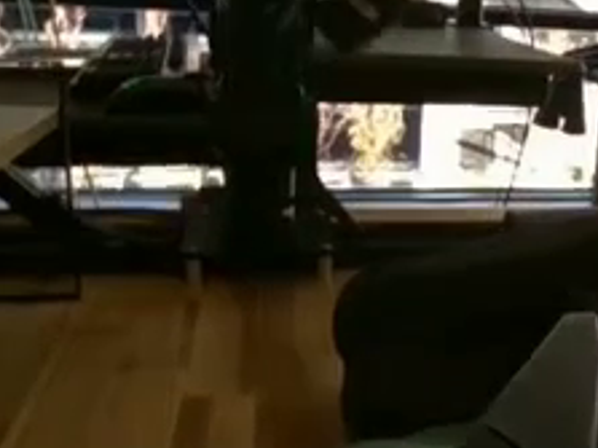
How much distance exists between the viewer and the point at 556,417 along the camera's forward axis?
0.07 meters

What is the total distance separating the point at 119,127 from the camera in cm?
107.1

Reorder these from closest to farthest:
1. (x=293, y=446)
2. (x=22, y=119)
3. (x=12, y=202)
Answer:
(x=293, y=446), (x=22, y=119), (x=12, y=202)

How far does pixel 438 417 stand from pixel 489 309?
0.10 m

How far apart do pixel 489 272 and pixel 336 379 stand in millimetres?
124

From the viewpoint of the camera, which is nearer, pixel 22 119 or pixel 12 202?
pixel 22 119

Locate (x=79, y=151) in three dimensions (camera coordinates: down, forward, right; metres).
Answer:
(-0.083, 1.083, -0.238)

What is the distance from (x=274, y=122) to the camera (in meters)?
0.74

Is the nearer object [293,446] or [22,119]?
[293,446]

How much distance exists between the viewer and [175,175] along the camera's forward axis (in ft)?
3.57

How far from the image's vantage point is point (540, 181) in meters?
3.22

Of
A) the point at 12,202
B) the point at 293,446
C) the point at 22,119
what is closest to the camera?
the point at 293,446

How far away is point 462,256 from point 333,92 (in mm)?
565

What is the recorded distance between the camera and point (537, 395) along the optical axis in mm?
78

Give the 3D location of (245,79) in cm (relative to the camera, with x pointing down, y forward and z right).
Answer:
(-11.6, 72.4, -3.8)

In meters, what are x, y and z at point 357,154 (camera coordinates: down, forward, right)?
(-0.254, 3.230, 0.226)

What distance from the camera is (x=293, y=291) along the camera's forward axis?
72.9cm

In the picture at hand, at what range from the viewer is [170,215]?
2.776ft

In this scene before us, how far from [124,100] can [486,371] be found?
691mm

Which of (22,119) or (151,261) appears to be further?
(151,261)

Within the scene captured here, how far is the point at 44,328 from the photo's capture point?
2.206ft

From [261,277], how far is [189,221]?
0.10 m

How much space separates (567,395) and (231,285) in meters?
0.67
